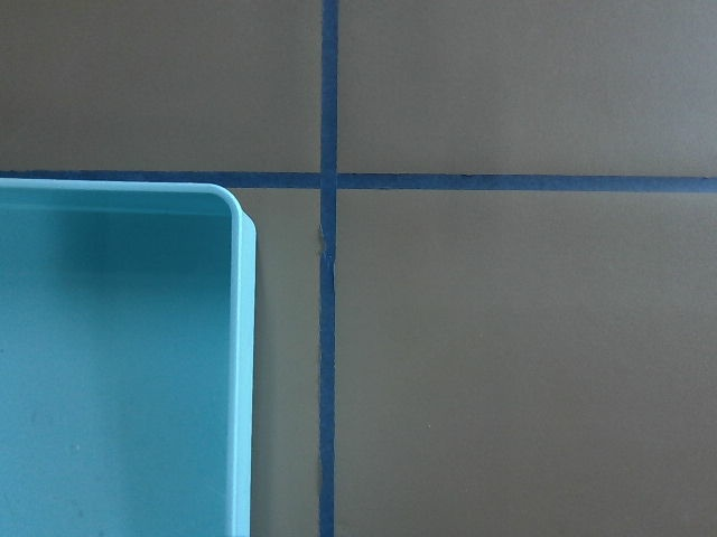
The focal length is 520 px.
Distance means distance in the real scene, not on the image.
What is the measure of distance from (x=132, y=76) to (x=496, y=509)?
1.210 ft

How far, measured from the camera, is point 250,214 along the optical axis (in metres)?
0.332

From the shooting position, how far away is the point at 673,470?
0.351 meters

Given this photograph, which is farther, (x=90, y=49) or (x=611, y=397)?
(x=611, y=397)

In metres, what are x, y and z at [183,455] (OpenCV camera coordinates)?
(-0.113, 0.122, 0.332)

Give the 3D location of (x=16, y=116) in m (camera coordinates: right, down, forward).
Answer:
(-0.216, -0.094, 0.324)

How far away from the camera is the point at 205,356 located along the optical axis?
331mm

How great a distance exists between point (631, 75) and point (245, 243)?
10.61 inches

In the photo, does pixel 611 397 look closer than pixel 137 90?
No

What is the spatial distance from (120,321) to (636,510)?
1.199 ft

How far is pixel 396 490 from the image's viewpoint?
34.5 cm

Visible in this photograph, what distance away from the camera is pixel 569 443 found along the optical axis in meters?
0.347

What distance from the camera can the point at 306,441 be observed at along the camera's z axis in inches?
13.45

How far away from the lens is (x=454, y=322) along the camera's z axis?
0.341 meters

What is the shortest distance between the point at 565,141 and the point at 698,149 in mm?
90

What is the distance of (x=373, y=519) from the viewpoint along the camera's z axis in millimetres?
346

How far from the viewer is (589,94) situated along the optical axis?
336 mm

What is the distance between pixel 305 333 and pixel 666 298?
241mm

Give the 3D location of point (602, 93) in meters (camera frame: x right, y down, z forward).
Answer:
(0.157, -0.113, 0.336)

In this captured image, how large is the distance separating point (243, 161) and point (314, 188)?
48 mm
